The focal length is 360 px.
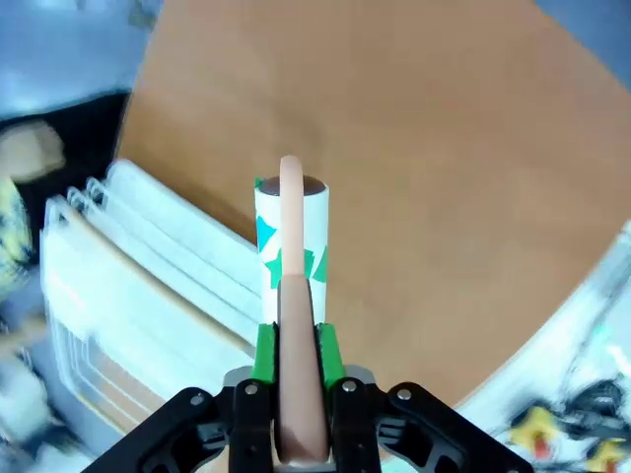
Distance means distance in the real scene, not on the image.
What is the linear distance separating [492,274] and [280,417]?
1.121 ft

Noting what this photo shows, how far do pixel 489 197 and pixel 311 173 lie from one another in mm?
190

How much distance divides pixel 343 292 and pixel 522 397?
377mm

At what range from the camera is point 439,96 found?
307mm

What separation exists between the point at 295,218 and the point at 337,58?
22.5 cm

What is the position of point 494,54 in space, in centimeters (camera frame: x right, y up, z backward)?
(16.7, 17.7, -27.2)

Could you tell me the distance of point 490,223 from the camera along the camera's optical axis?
1.131ft

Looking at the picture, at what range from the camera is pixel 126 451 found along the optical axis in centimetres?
7.2

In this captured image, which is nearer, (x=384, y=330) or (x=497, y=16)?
(x=497, y=16)

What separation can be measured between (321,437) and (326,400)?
1.4cm

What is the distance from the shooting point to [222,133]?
15.16 inches

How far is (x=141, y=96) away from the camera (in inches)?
15.34

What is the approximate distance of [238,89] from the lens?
356 millimetres

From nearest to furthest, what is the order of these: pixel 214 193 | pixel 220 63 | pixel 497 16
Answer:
pixel 497 16 → pixel 220 63 → pixel 214 193

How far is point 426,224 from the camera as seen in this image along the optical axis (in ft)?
1.204

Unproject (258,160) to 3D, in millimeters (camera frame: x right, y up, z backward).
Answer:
(-64, 93, -388)

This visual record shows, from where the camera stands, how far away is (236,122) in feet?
1.228

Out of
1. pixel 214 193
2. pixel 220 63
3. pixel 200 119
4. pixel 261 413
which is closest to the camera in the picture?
pixel 261 413

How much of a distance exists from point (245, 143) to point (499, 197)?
280 millimetres

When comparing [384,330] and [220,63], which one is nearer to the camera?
[220,63]

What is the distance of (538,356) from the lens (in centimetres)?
44.5

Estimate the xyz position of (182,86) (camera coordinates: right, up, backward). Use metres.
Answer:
(-0.156, 0.184, -0.371)

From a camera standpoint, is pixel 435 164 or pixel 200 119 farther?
pixel 200 119
